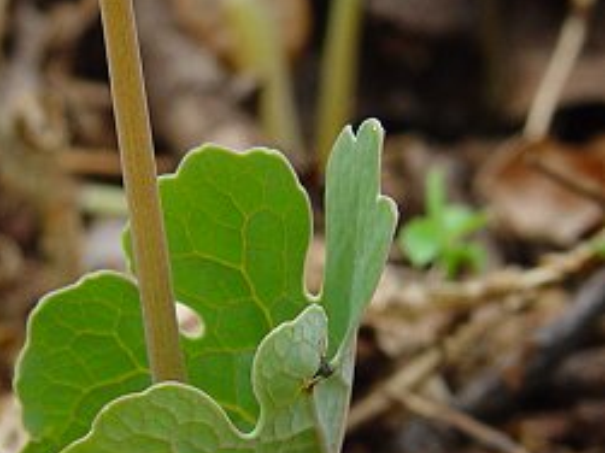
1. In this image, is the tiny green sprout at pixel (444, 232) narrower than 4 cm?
Yep.
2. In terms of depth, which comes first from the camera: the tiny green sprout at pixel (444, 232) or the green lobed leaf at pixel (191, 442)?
It looks like the green lobed leaf is nearer.
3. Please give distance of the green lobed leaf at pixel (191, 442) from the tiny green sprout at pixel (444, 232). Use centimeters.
~15.7 cm
